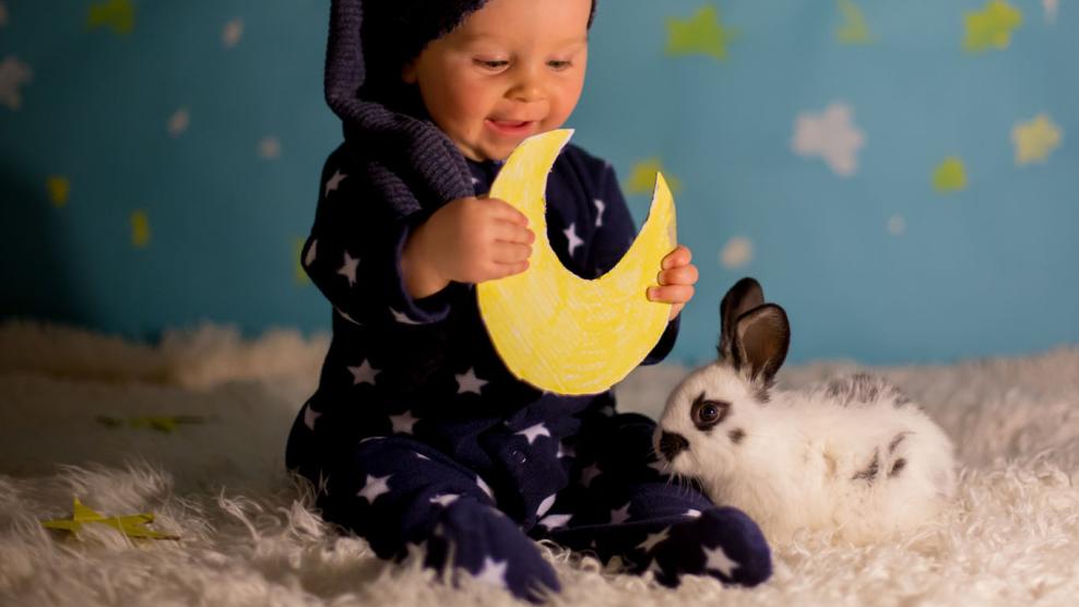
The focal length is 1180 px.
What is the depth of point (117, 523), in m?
0.979
